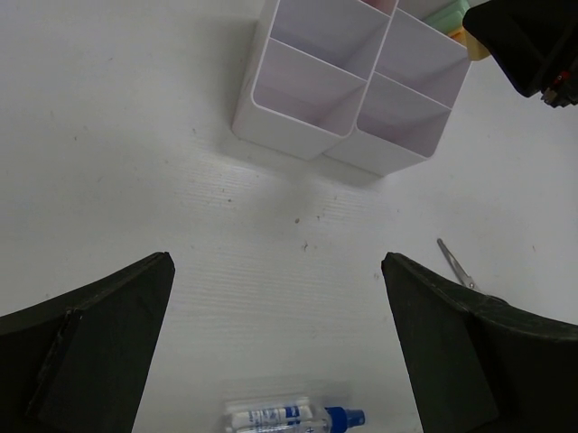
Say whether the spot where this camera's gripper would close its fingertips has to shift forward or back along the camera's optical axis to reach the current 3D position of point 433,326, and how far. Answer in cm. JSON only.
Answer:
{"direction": "back", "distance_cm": 5.0}

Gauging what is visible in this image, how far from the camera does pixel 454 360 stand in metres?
0.087

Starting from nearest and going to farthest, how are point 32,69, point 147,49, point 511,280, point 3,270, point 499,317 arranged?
1. point 499,317
2. point 3,270
3. point 32,69
4. point 147,49
5. point 511,280

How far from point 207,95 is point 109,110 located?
88 mm

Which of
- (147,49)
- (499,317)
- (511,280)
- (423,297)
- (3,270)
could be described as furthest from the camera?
(511,280)

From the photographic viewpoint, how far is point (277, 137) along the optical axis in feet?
1.088

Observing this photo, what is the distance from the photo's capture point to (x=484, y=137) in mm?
486

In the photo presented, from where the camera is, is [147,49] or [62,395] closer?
[62,395]

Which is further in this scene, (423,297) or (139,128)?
(139,128)

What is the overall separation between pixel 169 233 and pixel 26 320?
0.234 metres

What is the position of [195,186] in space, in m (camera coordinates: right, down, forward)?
(-0.087, -0.032, 0.322)

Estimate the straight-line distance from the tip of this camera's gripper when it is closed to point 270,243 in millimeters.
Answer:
193

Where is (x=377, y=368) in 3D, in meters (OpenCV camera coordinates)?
(0.090, 0.154, 0.367)

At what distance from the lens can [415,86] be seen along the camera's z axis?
1.257 ft

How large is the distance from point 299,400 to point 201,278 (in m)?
0.147

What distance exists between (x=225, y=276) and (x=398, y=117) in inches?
9.24

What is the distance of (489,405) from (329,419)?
28.0cm

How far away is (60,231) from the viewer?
275 mm

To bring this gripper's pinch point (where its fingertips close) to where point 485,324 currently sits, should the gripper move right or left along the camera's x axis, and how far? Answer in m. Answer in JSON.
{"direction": "right", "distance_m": 0.047}

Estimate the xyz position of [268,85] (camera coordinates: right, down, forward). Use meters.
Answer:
(-0.021, -0.125, 0.324)

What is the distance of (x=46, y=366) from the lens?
2.93 inches

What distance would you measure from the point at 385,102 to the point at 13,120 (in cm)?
31.8

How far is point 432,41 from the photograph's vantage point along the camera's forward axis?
0.321 metres

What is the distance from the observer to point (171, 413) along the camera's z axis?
28.7 cm

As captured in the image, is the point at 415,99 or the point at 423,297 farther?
the point at 415,99

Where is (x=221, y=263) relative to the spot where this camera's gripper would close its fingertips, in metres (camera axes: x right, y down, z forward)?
(-0.057, 0.022, 0.171)

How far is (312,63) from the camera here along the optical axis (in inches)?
11.38
